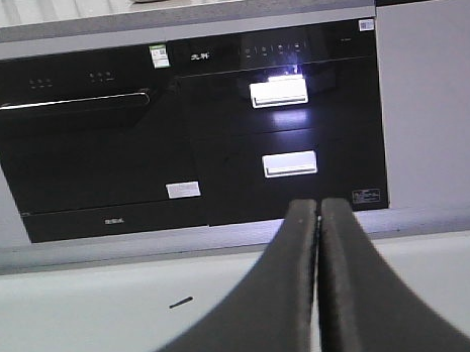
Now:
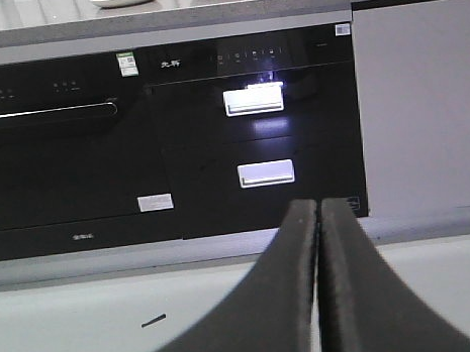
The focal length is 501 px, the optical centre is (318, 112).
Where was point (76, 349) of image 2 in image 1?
[107, 327]
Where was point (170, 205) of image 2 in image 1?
[197, 192]
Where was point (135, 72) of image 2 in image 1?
[167, 64]
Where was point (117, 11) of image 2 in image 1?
[149, 6]
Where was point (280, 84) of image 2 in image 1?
[302, 77]
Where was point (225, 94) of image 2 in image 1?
[252, 86]
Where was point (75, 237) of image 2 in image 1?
[106, 221]
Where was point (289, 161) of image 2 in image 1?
[312, 153]
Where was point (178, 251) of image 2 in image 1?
[203, 238]
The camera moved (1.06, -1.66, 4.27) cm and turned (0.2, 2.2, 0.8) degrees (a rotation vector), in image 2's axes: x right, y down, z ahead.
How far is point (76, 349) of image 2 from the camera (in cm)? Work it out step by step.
In image 1: (107, 327)
Lens distortion: small
Without the rotation = (107, 327) rotated by (-0.2, -2.2, -0.8) degrees = (87, 336)
Disparity in y = 336 − 349 = -13 px
Pixels from centre = 336 − 112 = 224 px
Depth = (focal length × move down − pixels from centre × move ahead) ÷ disparity = (501 × (-1.66) − 224 × 4.27) ÷ (-13) = (-831.66 − 956.48) ÷ (-13) = -1788.14 ÷ (-13) = 137.5 cm
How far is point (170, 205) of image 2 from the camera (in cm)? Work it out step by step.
In image 1: (197, 192)
Lens distortion: small
Without the rotation = (197, 192) rotated by (-0.2, -2.2, -0.8) degrees = (178, 196)
Disparity in y = 196 − 205 = -9 px, too small to triangulate
Depth ≈ 154.6 cm
